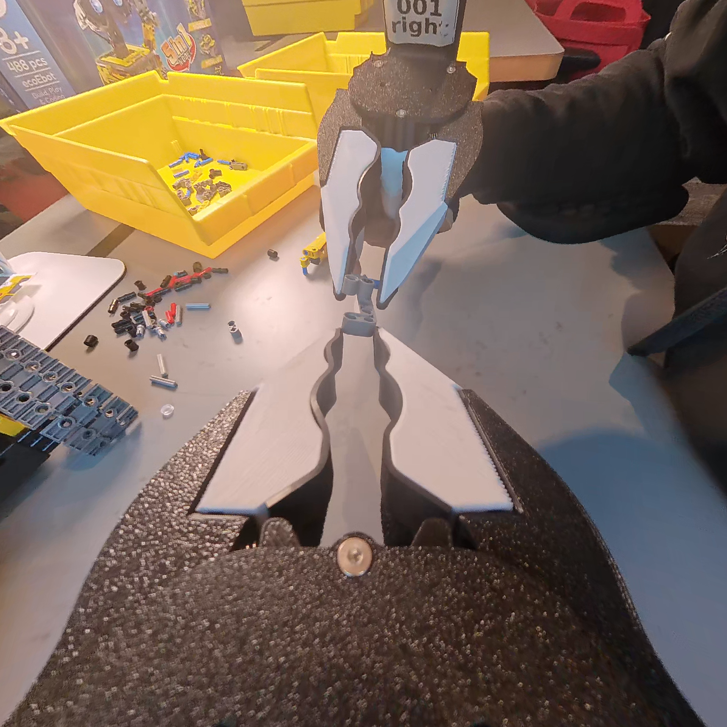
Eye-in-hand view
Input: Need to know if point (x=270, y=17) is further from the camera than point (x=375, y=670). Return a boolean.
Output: True
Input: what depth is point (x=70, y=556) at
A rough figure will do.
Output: Approximately 18 centimetres.
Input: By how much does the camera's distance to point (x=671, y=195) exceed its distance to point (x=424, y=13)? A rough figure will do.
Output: Approximately 12 centimetres.
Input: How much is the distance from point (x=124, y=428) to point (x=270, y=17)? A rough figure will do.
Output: Approximately 102 centimetres.
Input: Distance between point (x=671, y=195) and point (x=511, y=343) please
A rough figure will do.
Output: Approximately 23 centimetres.
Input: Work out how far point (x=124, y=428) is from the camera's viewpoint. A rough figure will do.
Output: Approximately 22 centimetres.
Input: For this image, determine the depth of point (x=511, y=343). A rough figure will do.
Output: Approximately 24 centimetres.
